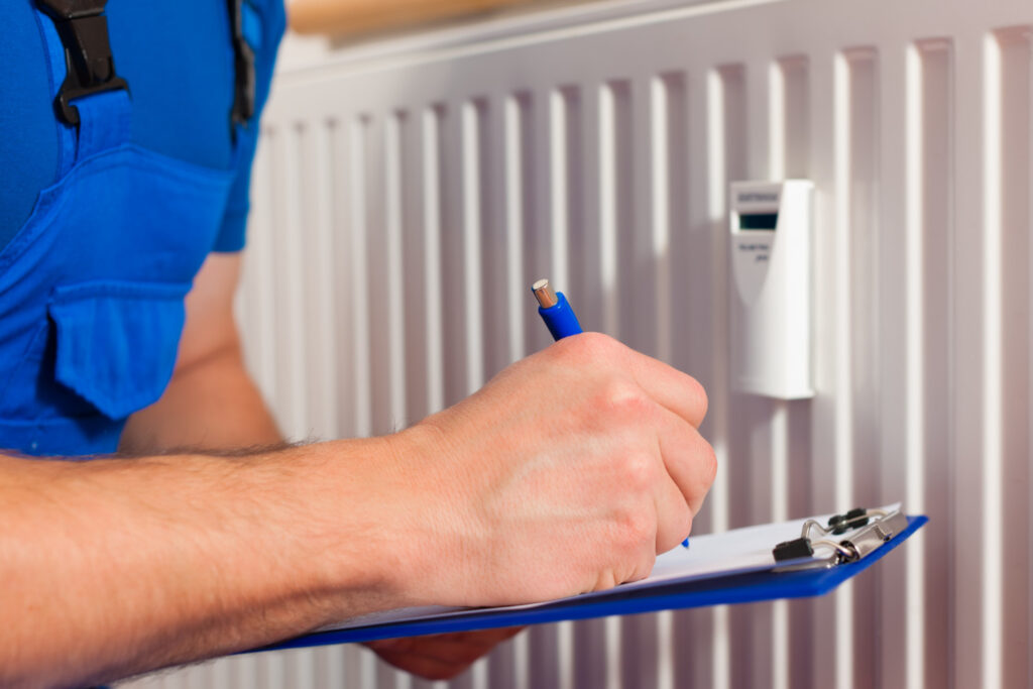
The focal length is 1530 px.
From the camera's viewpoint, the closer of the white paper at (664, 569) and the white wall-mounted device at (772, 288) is the white paper.
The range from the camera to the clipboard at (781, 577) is five hundred fifty-seven millimetres.
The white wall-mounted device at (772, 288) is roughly thirty-nine millimetres across.
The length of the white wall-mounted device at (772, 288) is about one hundred four millimetres.
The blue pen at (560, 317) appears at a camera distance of six hundred fifty-six millimetres.
